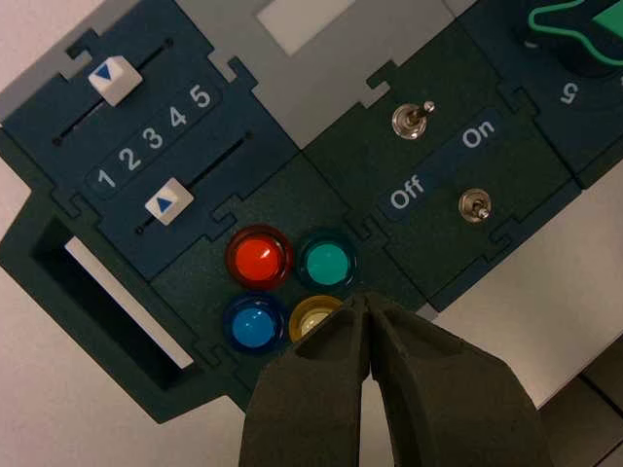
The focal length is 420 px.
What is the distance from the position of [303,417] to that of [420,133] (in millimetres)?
167

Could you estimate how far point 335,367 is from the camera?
3.36 inches

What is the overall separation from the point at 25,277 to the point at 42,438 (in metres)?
0.171

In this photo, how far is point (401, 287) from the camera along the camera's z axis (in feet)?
0.707

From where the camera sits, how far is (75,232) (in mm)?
210

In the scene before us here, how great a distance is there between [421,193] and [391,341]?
0.124 metres

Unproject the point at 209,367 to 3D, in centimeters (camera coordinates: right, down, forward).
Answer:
(-5.2, 6.9, 21.9)

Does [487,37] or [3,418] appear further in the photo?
[3,418]

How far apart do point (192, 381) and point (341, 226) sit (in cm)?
11.1

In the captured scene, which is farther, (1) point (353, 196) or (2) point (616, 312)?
(2) point (616, 312)

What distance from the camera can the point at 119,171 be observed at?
207 millimetres

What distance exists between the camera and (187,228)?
21.1 centimetres

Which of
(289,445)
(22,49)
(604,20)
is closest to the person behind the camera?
(289,445)

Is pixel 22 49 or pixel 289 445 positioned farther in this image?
pixel 22 49

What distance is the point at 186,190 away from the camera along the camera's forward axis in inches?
8.03

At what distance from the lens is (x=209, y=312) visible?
0.216 metres

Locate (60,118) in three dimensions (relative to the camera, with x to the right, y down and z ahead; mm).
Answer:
(-117, -54, 204)

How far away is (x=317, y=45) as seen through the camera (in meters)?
0.203

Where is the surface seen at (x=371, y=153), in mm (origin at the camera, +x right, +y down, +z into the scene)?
(30, -40, 208)

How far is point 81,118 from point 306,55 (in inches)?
4.33

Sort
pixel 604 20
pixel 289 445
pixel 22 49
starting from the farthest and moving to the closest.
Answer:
pixel 22 49 > pixel 604 20 > pixel 289 445

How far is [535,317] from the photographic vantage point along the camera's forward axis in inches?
12.02

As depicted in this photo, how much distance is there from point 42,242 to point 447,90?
0.696 ft
